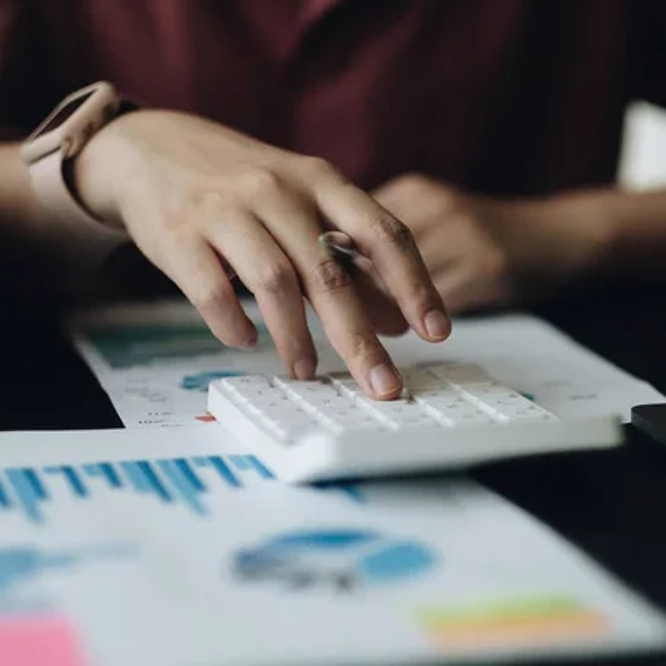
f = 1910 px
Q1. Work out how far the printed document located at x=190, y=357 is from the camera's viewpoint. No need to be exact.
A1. about 90 cm

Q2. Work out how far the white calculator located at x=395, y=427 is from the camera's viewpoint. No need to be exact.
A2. about 73 cm

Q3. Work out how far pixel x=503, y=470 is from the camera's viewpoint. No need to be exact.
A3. about 74 cm

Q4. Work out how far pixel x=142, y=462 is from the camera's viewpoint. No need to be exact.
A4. about 74 cm

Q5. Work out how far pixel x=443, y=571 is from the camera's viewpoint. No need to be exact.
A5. about 65 cm

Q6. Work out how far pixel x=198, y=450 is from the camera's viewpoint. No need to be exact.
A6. about 75 cm

